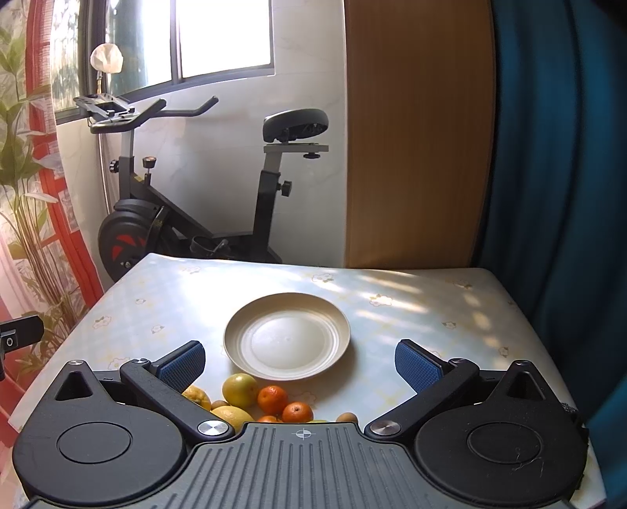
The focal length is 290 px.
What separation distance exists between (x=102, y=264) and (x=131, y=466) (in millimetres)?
1484

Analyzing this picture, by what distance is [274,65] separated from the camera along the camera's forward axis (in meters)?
0.93

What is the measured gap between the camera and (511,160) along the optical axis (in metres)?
0.47

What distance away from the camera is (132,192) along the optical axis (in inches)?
38.49

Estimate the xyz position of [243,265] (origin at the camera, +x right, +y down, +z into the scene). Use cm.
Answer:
(-13.2, -2.1, 67.3)

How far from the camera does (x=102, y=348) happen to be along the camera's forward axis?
1.435 feet

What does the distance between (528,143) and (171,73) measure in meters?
1.45

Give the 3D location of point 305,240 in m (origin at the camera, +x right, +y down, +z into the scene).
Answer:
(0.020, -0.155, 1.318)

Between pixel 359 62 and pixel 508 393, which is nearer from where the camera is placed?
pixel 508 393

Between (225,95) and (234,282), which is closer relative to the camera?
(234,282)

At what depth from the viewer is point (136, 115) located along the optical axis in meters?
0.64

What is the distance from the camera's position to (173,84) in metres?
1.08

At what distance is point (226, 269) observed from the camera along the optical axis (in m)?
0.66

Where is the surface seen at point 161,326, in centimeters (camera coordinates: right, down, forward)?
(-25.7, 9.7, 49.3)

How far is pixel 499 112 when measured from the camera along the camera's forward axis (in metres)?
0.44

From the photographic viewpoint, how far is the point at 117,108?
832 mm

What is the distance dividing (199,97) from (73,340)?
104.8 centimetres

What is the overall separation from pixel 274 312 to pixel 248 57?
46.50 inches

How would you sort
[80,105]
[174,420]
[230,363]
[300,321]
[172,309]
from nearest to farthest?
[174,420] → [230,363] → [300,321] → [172,309] → [80,105]

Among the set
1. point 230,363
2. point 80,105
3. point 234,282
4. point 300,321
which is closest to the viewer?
point 230,363

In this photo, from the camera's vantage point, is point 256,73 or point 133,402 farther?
point 256,73

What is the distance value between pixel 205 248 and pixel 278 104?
64.8 centimetres

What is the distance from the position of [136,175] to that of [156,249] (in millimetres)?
311
